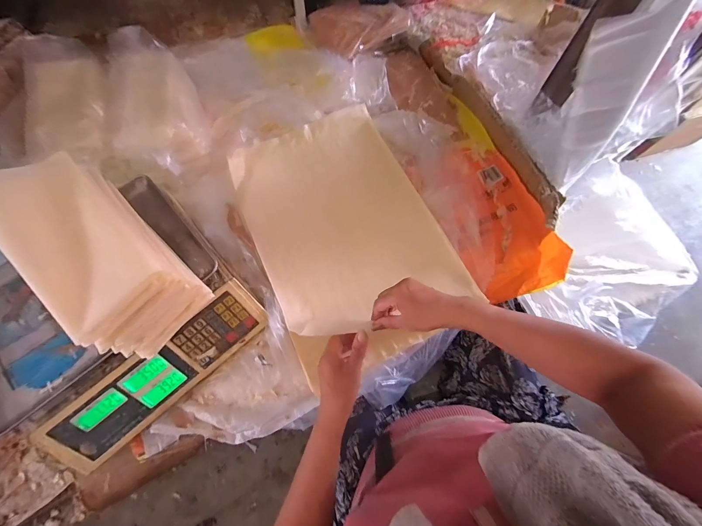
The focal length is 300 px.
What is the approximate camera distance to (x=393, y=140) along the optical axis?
64.1cm

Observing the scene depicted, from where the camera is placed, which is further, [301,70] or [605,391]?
[301,70]

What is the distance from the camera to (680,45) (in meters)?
0.53

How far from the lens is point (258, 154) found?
1.999ft

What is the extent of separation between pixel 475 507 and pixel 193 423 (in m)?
0.41

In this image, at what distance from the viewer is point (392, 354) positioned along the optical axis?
0.49 m

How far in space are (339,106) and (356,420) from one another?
2.094 ft

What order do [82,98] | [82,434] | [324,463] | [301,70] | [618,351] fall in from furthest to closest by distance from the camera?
[301,70] → [82,98] → [82,434] → [324,463] → [618,351]

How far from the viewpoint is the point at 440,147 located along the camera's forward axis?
0.61 meters

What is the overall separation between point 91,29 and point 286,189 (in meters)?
0.78

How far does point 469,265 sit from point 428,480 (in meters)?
0.35

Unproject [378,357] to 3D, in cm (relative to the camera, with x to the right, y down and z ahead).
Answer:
(4.6, 15.7, 49.2)

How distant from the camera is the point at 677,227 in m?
1.22

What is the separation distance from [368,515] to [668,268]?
3.288ft

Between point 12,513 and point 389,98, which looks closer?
point 12,513

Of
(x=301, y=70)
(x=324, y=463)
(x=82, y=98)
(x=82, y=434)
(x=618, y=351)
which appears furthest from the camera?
(x=301, y=70)

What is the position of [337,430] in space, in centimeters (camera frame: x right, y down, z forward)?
(-1.8, 21.6, 38.1)

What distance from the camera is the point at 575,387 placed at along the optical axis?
0.34 m

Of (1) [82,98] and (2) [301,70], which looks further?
(2) [301,70]

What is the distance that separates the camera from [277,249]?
1.777 feet

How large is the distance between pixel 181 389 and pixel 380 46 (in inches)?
34.49

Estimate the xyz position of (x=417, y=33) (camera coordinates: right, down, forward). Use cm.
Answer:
(16.7, -57.3, 74.0)

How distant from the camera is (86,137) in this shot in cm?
52.0
